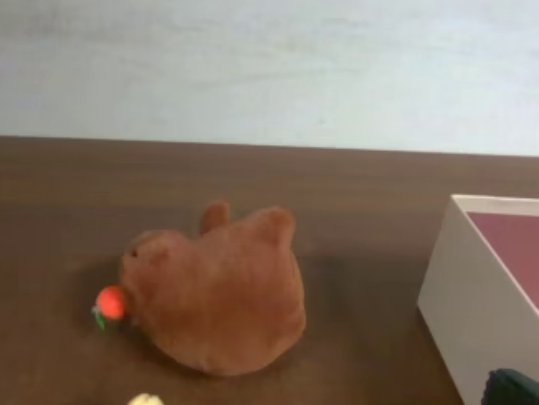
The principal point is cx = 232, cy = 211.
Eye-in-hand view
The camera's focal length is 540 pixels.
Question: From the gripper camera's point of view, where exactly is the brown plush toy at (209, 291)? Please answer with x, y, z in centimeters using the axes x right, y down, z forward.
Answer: (-1.2, 4.5, 29.8)

